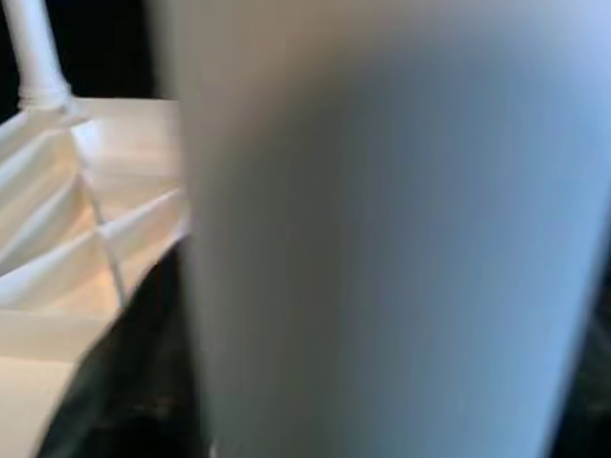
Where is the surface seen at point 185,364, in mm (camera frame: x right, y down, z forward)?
(-14, 16, 66)

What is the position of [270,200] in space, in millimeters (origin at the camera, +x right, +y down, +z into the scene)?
(-4, -3, 59)

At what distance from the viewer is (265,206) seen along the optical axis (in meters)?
0.06

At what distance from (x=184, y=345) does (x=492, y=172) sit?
0.04 m

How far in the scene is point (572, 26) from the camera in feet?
0.17

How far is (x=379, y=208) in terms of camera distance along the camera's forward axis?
5.7cm

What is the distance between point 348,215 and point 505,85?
20 millimetres

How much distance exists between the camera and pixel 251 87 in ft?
0.17

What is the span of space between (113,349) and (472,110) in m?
0.05

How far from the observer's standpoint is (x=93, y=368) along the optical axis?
66mm

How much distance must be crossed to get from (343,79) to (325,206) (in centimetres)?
1.3

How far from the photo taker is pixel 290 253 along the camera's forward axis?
62 mm

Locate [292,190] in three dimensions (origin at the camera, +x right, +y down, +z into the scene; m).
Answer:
(-0.001, -0.004, 0.058)

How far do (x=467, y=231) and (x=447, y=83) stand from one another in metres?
0.02

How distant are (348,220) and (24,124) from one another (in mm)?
471

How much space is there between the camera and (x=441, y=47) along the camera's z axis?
51mm

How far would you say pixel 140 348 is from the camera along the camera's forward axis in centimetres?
6.6

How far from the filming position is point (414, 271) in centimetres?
6.0
